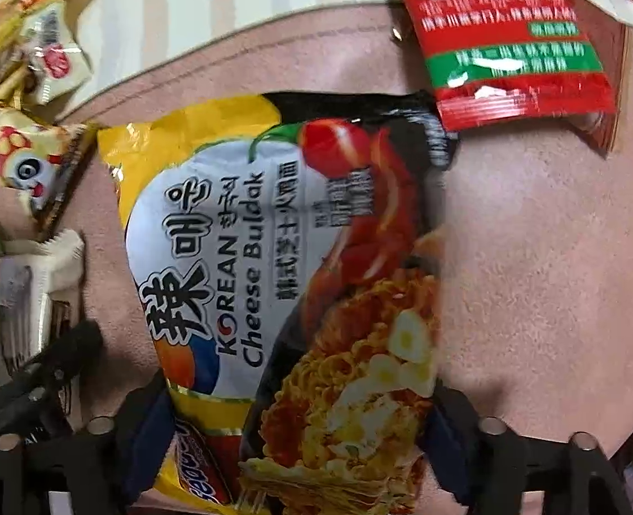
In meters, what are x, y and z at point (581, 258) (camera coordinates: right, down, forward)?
(0.123, 0.000, 0.127)

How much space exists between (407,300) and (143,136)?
0.277 feet

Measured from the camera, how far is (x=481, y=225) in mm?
133

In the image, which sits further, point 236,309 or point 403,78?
point 403,78

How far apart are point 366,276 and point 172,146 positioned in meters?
0.06

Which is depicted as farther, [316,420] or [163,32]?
[163,32]

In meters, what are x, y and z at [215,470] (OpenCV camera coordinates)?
(-0.031, 0.066, 0.091)

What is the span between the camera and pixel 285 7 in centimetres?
14.1

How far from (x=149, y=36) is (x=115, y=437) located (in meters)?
0.20

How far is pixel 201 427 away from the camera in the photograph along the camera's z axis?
90 millimetres

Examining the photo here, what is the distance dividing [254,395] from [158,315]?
0.03m

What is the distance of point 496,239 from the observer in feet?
0.43

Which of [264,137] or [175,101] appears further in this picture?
[175,101]

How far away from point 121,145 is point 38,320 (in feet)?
0.40

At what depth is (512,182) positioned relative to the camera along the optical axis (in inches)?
5.10

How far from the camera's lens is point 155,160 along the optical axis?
3.38 inches

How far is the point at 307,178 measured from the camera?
81 millimetres

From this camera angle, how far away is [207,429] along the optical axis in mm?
89

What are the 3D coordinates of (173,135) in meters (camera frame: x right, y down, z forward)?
(-0.039, -0.034, 0.087)

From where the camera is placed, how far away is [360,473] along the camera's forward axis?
0.277 ft

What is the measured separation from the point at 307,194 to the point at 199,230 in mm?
28
